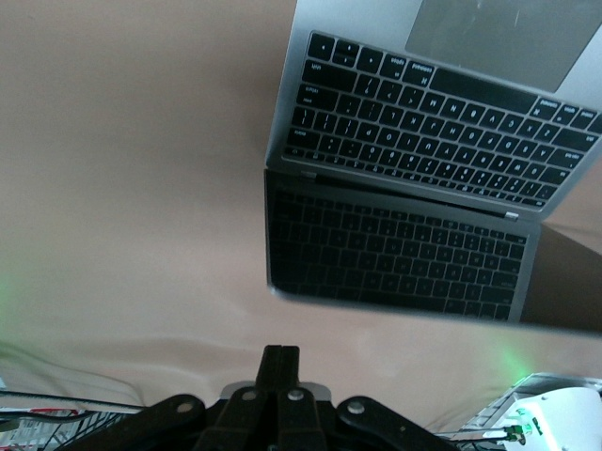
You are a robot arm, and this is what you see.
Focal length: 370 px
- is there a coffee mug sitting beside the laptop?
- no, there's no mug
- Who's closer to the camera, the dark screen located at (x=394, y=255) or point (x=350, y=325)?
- The dark screen located at (x=394, y=255)
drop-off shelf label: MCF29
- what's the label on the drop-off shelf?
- the drop-off shelf is labelled MCF29.
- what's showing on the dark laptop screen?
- a reflection of the keyboard
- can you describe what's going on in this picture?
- an open grey laptop with black keys sits on a plain beige surface, appearing upside down from this view. the black gripper shows at the bottom edge, with cables and some equipment in the lower corners. there's a faint green glow on the left and right sides.
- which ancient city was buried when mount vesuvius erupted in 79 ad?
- pompeii was buried by the eruption, along with nearby herculaneum.
